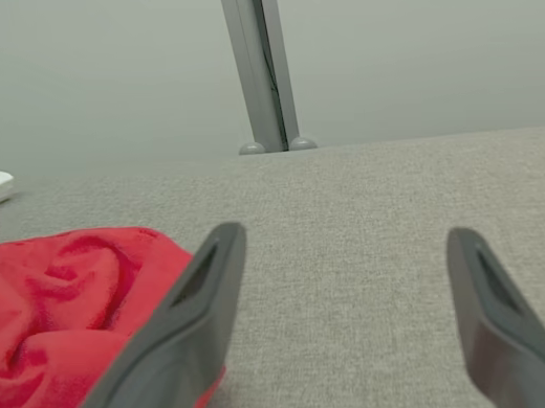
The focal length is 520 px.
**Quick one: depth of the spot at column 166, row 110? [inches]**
Approx. 27.7 inches.

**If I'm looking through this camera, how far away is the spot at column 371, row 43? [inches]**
Approx. 24.2 inches.

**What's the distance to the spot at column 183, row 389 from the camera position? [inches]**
Approx. 3.0 inches.

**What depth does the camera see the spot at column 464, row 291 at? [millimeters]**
Approx. 90 millimeters.

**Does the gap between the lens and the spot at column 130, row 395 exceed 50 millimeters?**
Yes.

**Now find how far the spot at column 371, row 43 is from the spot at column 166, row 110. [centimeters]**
Approx. 28.1 centimeters.

